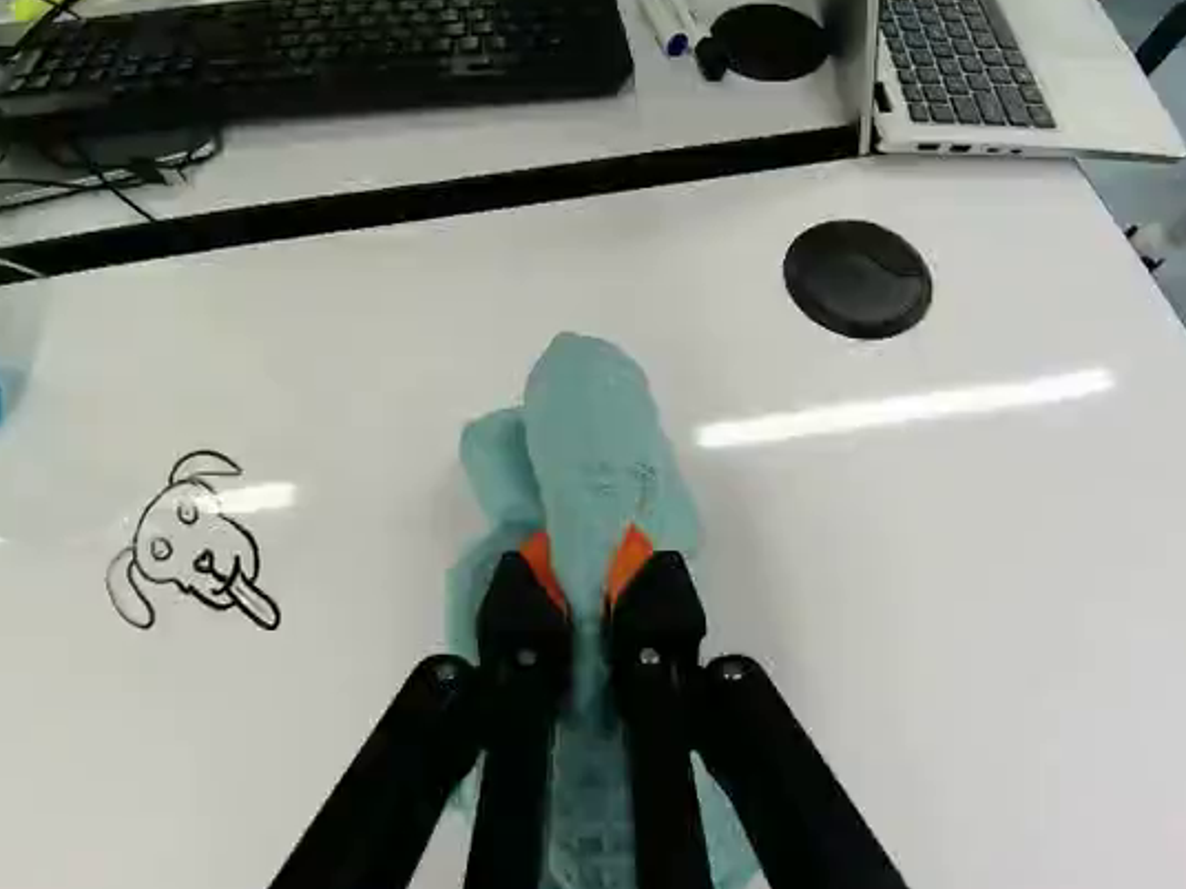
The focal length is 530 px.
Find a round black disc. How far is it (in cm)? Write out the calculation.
Pixel: (861, 279)
Opposite edges: (784, 279), (932, 279)
Apparent span = 932 - 784 = 148 px
Physical span: about 9.3 cm
Distance = focal length * physical span / apparent span = 530 * 9.3 / 148 = 33.3 cm
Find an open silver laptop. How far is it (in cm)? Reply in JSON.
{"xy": [1127, 120], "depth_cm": 35.6}
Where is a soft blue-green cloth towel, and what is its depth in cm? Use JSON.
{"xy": [600, 427], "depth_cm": 16.4}
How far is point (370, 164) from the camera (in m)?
0.358
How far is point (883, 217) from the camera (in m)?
0.347
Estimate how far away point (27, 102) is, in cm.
33.3
